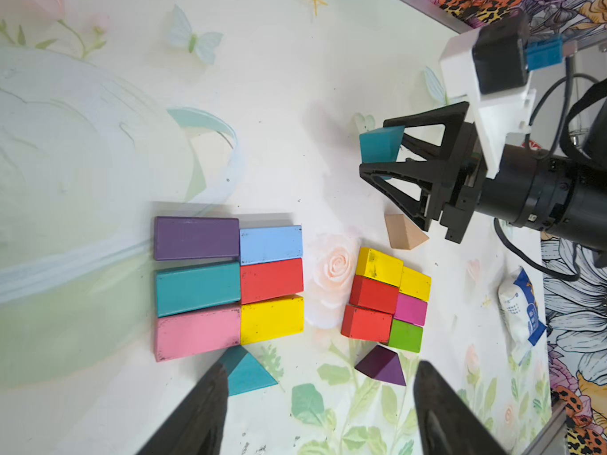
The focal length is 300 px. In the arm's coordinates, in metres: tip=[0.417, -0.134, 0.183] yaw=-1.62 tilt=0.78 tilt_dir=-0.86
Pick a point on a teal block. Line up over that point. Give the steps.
Teal block: at (193, 288)
Going straight down, the gripper lands at: (202, 292)
Gap right in the picture ≈ -0.006 m
Gap up in the picture ≈ 0.003 m
Picture right, in the arm's axes = (cos(yaw), sin(yaw)) = (cos(-1.62), sin(-1.62)) = (-0.049, -0.999)
Picture up, in the arm's axes = (-sin(yaw), cos(yaw)) = (0.999, -0.049)
Move = gap right × picture right + gap up × picture up = -0.006 × (-0.049, -0.999) + 0.003 × (0.999, -0.049) = (0.003, 0.006) m
New position = tip + move = (0.417, -0.134) + (0.003, 0.006) = (0.420, -0.128) m
Length of the move = √(0.003² + 0.006²) = 0.007 m
Lined up before moving (within 0.02 m)? 0.007 < 0.02, so yes
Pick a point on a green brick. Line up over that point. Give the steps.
Green brick: at (406, 334)
Going straight down, the gripper lands at: (202, 292)
Gap right in the picture ≈ 0.234 m
Gap up in the picture ≈ -0.079 m
Picture right, in the arm's axes = (cos(yaw), sin(yaw)) = (cos(-1.62), sin(-1.62)) = (-0.049, -0.999)
Picture up, in the arm's axes = (-sin(yaw), cos(yaw)) = (0.999, -0.049)
Move = gap right × picture right + gap up × picture up = 0.234 × (-0.049, -0.999) + (-0.079) × (0.999, -0.049) = (-0.090, -0.230) m
New position = tip + move = (0.417, -0.134) + (-0.090, -0.230) = (0.327, -0.364) m
Length of the move = √((-0.090)² + (-0.230)²) = 0.247 m
Lined up before moving (within 0.02 m)? 0.247 ≥ 0.02, so no
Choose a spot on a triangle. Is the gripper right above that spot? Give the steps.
Triangle: at (379, 363)
Going straight down, the gripper lands at: (202, 292)
Gap right in the picture ≈ 0.181 m
Gap up in the picture ≈ -0.094 m
Picture right, in the arm's axes = (cos(yaw), sin(yaw)) = (cos(-1.62), sin(-1.62)) = (-0.049, -0.999)
Picture up, in the arm's axes = (-sin(yaw), cos(yaw)) = (0.999, -0.049)
Move = gap right × picture right + gap up × picture up = 0.181 × (-0.049, -0.999) + (-0.094) × (0.999, -0.049) = (-0.103, -0.176) m
New position = tip + move = (0.417, -0.134) + (-0.103, -0.176) = (0.314, -0.310) m
Length of the move = √((-0.103)² + (-0.176)²) = 0.204 m
Lined up (within 0.02 m)? 0.204 ≥ 0.02, so no
